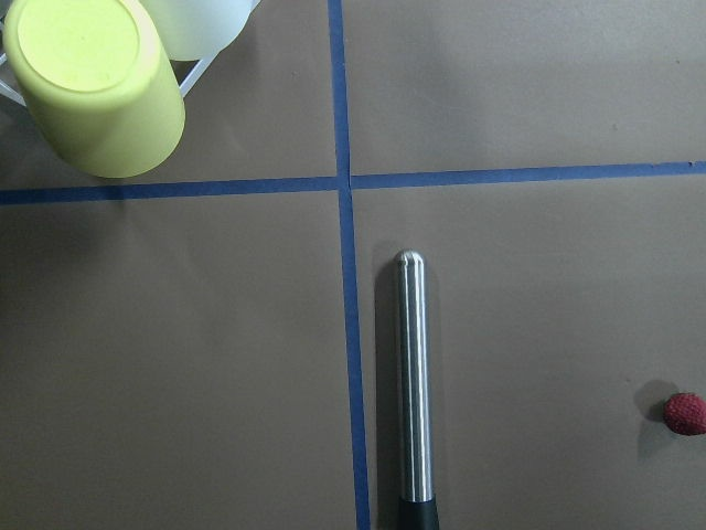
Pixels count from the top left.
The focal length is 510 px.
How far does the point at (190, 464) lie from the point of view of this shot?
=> ~358 mm
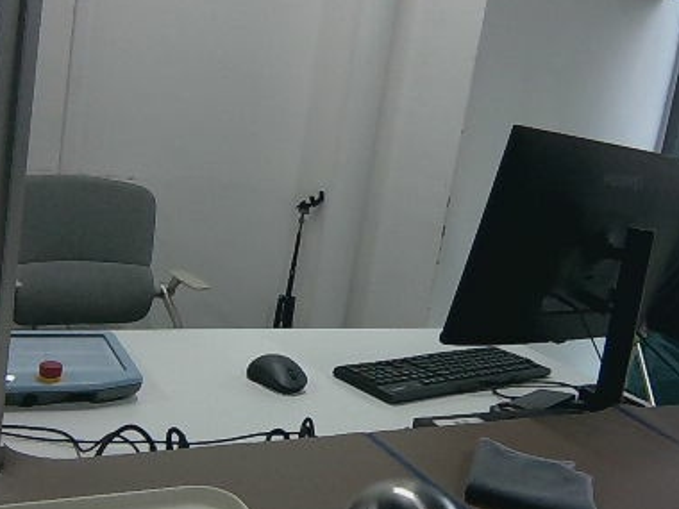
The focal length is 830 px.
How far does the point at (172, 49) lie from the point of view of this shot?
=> ~2677 mm
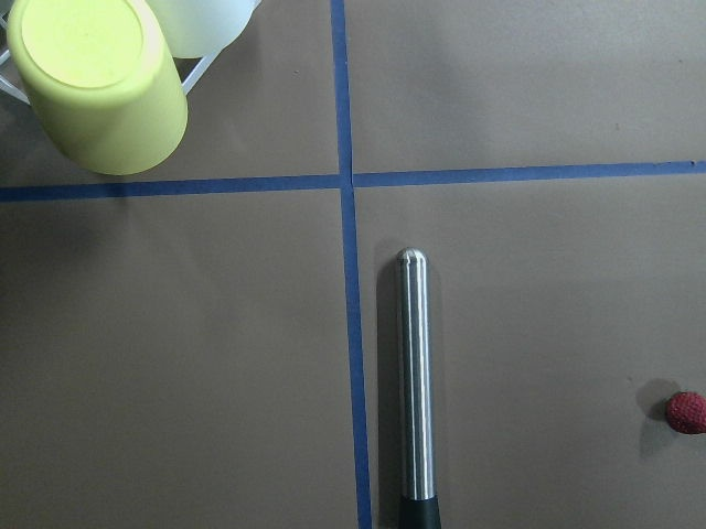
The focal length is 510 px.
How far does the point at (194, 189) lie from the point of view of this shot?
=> ~356 mm
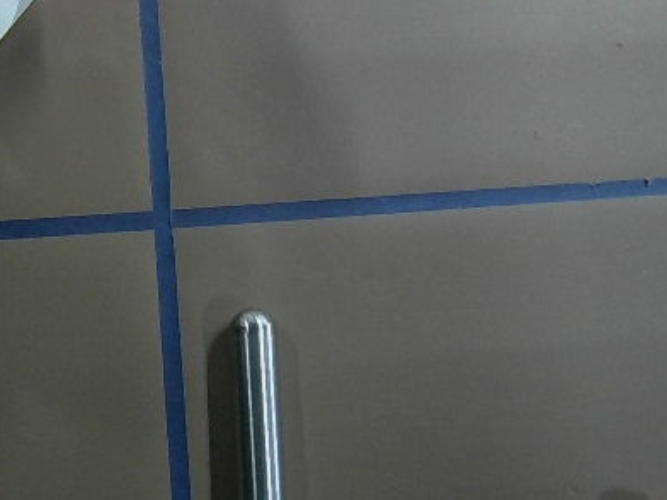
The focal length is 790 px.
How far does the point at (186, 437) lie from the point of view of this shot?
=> ~396 mm
